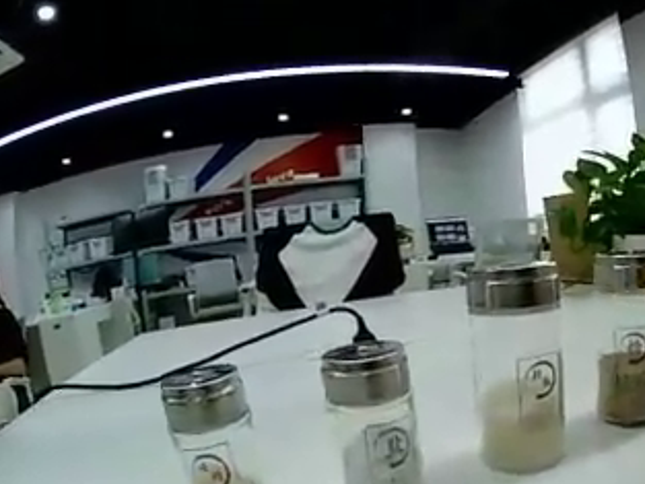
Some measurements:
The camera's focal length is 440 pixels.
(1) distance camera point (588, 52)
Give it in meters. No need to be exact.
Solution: 2.93 meters
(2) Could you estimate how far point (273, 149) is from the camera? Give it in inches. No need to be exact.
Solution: 224 inches
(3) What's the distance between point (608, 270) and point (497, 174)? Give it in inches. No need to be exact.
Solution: 194 inches
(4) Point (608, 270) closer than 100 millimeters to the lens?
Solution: No
